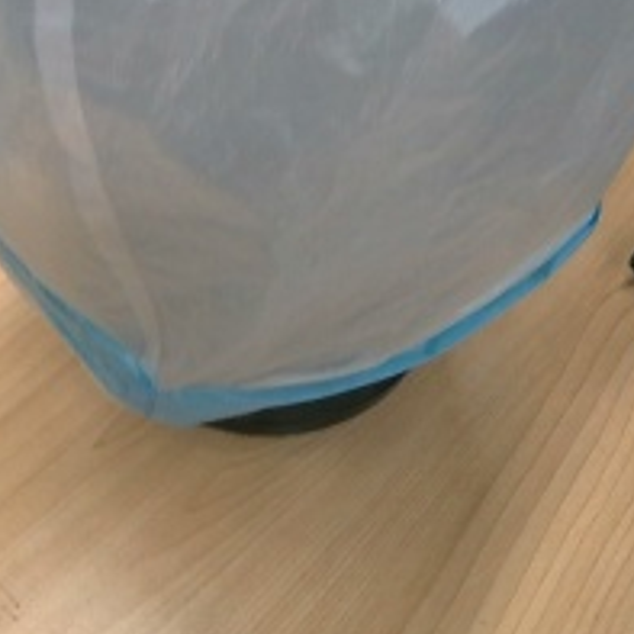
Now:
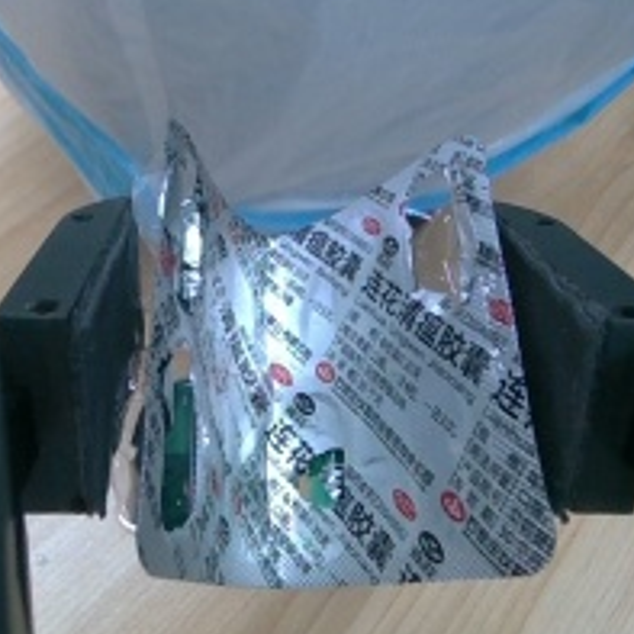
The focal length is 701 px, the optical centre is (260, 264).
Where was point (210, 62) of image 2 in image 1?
[187, 282]
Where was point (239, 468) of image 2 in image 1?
out of view
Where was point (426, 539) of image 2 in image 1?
out of view
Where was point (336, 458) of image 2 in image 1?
out of view
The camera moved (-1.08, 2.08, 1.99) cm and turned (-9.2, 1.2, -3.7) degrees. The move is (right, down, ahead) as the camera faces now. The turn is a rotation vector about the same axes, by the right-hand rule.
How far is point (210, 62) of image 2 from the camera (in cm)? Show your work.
Match in image 1: (187, 282)
Lens distortion: small
Without the rotation = (187, 282) rotated by (9.2, -1.2, 3.7) degrees = (174, 164)
Parallax in y = 164 - 62 = 102 px
Pixels from centre = 164 - 264 = -100 px
Depth = (focal length * move down - pixels from centre * move ahead) / parallax = (701 * 2.08 - (-100) * 1.99) / 102 = (1458.08 - (-199)) / 102 = 1657.08 / 102 = 16.2 cm
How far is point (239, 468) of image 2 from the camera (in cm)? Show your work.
Match in image 1: out of view, so can't triangulate
Depth ≈ 9.1 cm
